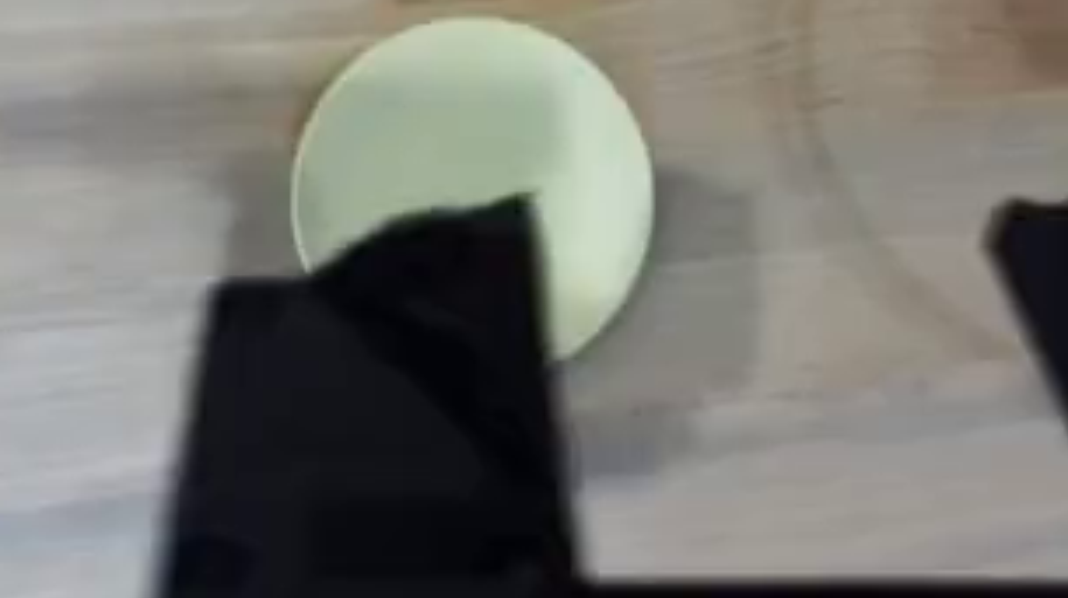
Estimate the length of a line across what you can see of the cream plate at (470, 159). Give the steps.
Real span ≈ 11.5 cm
Edges: (312, 109), (652, 230)
Apparent span = sqrt((652 - 312)^2 + (230 - 109)^2) = 361 px
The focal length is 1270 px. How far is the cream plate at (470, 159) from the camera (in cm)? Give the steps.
Depth = focal length * real span / apparent span = 1270 * 11.5 / 361 = 40.5 cm
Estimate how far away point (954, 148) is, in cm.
43.8
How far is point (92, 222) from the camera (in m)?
0.389
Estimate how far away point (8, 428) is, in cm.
38.3
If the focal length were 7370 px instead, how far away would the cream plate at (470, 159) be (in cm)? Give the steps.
Depth = focal length * real span / apparent span = 7370 * 11.5 / 361 = 234.8 cm
